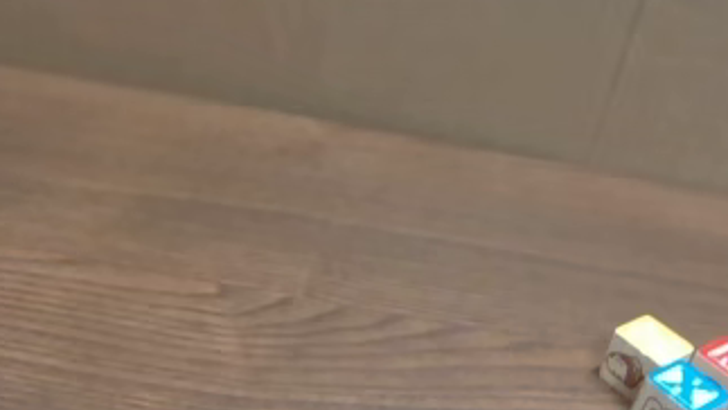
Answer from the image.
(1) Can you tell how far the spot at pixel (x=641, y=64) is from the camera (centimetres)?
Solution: 58.5cm.
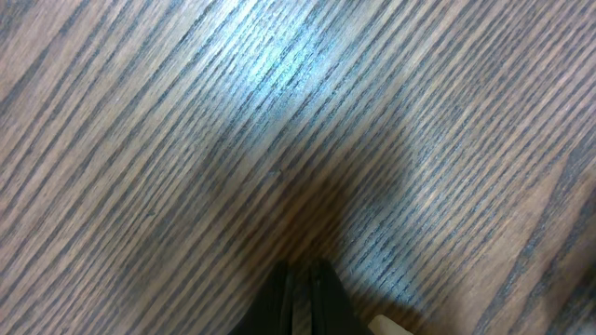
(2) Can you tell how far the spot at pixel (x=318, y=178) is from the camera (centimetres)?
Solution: 9.5cm.
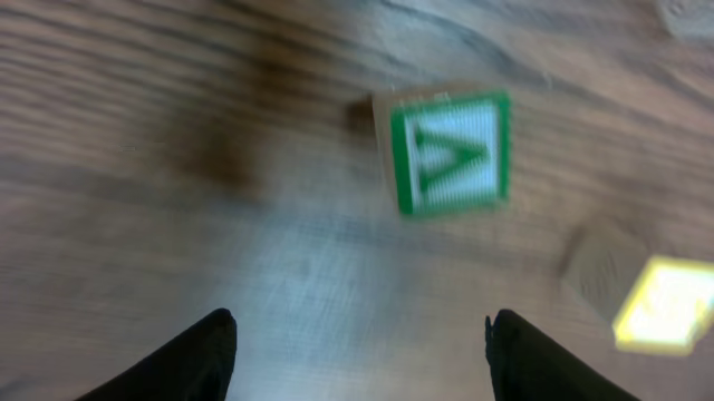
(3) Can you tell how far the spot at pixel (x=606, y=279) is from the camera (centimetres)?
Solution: 12.3cm.
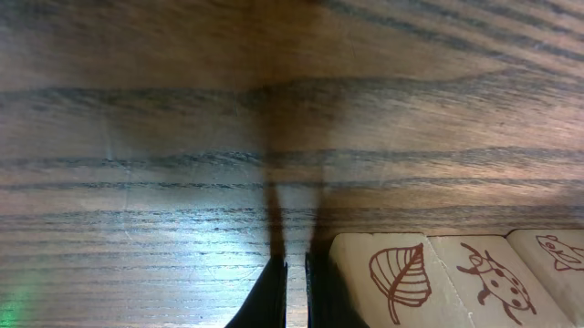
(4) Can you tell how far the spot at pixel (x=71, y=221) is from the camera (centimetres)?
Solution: 7.5cm.
